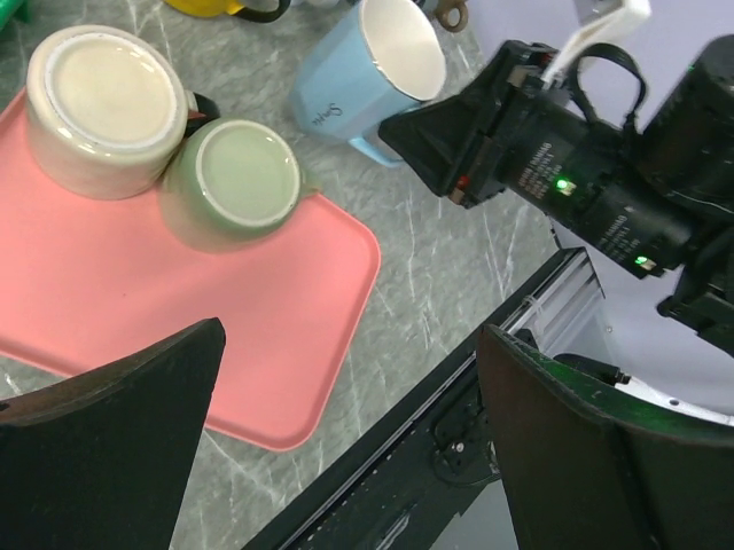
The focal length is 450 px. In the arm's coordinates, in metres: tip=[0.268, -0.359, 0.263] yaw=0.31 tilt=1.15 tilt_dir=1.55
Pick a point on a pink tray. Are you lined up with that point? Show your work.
Pink tray: at (98, 283)
Where the gripper would land if lowered vertically: (175, 338)
Error right in the picture: about -0.056 m
Error up in the picture: about 0.038 m
Picture right, in the arm's axes = (cos(yaw), sin(yaw)) = (cos(0.31), sin(0.31)) = (0.952, 0.305)
Picture up, in the arm's axes = (-sin(yaw), cos(yaw)) = (-0.305, 0.952)
Move = error right * picture right + error up * picture up = -0.056 * (0.952, 0.305) + 0.038 * (-0.305, 0.952) = (-0.065, 0.019) m
Target = tip + move = (0.268, -0.359) + (-0.065, 0.019) = (0.203, -0.340) m
Length of the move = sqrt((-0.065)^2 + 0.019^2) = 0.068 m
Lined up (within 0.02 m)? 0.068 >= 0.02, so no
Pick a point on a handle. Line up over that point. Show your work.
Handle: at (360, 143)
Where the gripper would land if lowered vertically: (175, 338)
Error right in the picture: about 0.112 m
Error up in the picture: about 0.160 m
Picture right, in the arm's axes = (cos(yaw), sin(yaw)) = (cos(0.31), sin(0.31)) = (0.952, 0.305)
Picture up, in the arm's axes = (-sin(yaw), cos(yaw)) = (-0.305, 0.952)
Move = error right * picture right + error up * picture up = 0.112 * (0.952, 0.305) + 0.160 * (-0.305, 0.952) = (0.058, 0.186) m
Target = tip + move = (0.268, -0.359) + (0.058, 0.186) = (0.326, -0.173) m
Length of the move = sqrt(0.058^2 + 0.186^2) = 0.195 m
Already lined up (within 0.02 m)? 0.195 >= 0.02, so no
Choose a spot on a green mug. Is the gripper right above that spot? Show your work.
Green mug: at (235, 183)
Where the gripper would land if lowered vertically: (175, 338)
Error right in the picture: about 0.009 m
Error up in the picture: about 0.099 m
Picture right, in the arm's axes = (cos(yaw), sin(yaw)) = (cos(0.31), sin(0.31)) = (0.952, 0.305)
Picture up, in the arm's axes = (-sin(yaw), cos(yaw)) = (-0.305, 0.952)
Move = error right * picture right + error up * picture up = 0.009 * (0.952, 0.305) + 0.099 * (-0.305, 0.952) = (-0.022, 0.097) m
Target = tip + move = (0.268, -0.359) + (-0.022, 0.097) = (0.246, -0.262) m
Length of the move = sqrt((-0.022)^2 + 0.097^2) = 0.099 m
Lined up (within 0.02 m)? 0.099 >= 0.02, so no
